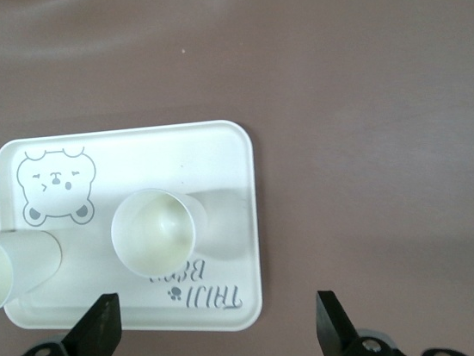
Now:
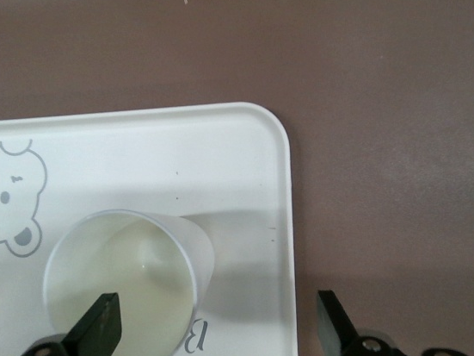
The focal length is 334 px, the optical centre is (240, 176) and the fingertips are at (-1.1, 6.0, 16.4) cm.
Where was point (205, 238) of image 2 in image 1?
[201, 207]
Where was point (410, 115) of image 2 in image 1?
[330, 124]
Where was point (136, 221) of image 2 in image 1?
[157, 198]
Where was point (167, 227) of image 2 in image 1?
[181, 199]
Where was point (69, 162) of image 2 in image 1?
[110, 161]
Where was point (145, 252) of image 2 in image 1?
[163, 217]
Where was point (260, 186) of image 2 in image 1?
[235, 173]
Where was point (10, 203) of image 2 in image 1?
[72, 189]
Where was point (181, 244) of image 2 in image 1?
[189, 210]
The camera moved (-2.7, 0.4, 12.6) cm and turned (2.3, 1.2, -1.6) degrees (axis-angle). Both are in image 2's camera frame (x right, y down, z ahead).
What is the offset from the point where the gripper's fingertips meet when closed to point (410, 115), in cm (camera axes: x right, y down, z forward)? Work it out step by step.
Match in image 1: (330, 124)
Lens distortion: small
Without the rotation = (330, 124) rotated by (-2.3, -1.2, 1.6) degrees = (323, 140)
Parallax in x = 323 - 410 = -87 px
Pixels from centre = 323 - 240 = 83 px
Depth = (focal length · move right - pixels from centre · move ahead) / parallax = (334 · (-2.7) - 83 · 12.6) / (-87) = (-901.8 - 1045.8) / (-87) = -1947.6 / (-87) = 22.4 cm
Right of the camera = (x - centre x) · depth / focal length = (410 - 240) · 22.4 / 334 = 11.4 cm
Down from the camera = (y - centre y) · depth / focal length = (115 - 176) · 22.4 / 334 = -4.1 cm
Offset = (right, down, depth) - fingertips = (11.4, -4.1, 22.4) - (-1.1, 6.0, 16.4) = (12.5, -10.1, 6.0) cm
Would the fingertips close on that exact spot? no
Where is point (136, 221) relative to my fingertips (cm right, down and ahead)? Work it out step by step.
Match in image 1: (157, 198)
Lens distortion: small
Without the rotation = (157, 198) rotated by (-2.3, -1.2, 1.6) degrees = (148, 209)
Parallax in x = 148 - 136 = 12 px
Pixels from centre = 148 - 240 = -92 px
Depth = (focal length · move right - pixels from centre · move ahead) / parallax = (334 · (-2.7) - (-92) · 12.6) / 12 = (-901.8 - (-1159.2)) / 12 = 257.4 / 12 = 21.4 cm
Right of the camera = (x - centre x) · depth / focal length = (136 - 240) · 21.4 / 334 = -6.7 cm
Down from the camera = (y - centre y) · depth / focal length = (221 - 176) · 21.4 / 334 = 2.9 cm
Offset = (right, down, depth) - fingertips = (-6.7, 2.9, 21.4) - (-1.1, 6.0, 16.4) = (-5.6, -3.1, 5.0) cm
Would the fingertips close on that exact spot? no
